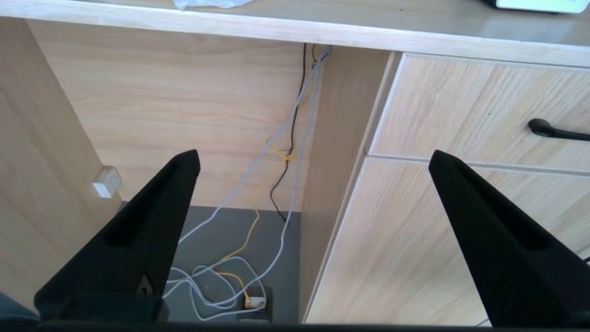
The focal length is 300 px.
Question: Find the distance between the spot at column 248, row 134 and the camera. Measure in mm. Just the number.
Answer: 1020

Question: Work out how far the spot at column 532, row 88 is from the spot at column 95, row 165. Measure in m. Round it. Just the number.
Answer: 1.23

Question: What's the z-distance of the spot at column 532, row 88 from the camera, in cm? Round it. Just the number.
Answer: 26

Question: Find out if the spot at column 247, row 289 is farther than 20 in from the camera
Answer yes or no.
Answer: yes

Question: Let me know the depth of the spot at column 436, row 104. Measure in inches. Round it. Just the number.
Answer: 11

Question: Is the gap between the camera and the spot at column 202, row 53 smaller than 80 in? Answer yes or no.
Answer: yes

